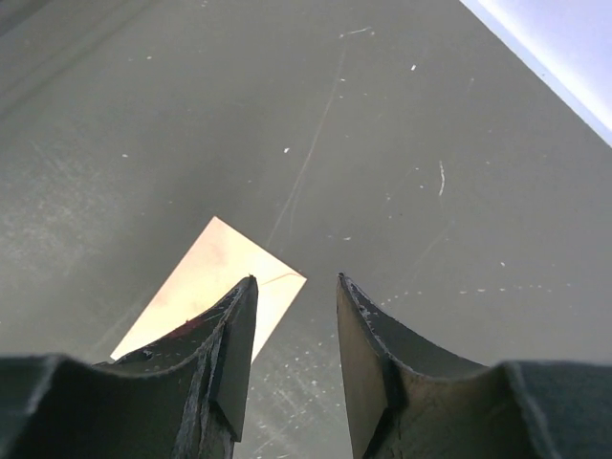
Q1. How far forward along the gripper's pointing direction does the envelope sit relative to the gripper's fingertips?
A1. 140 millimeters

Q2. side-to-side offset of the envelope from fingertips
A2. 78 millimeters left

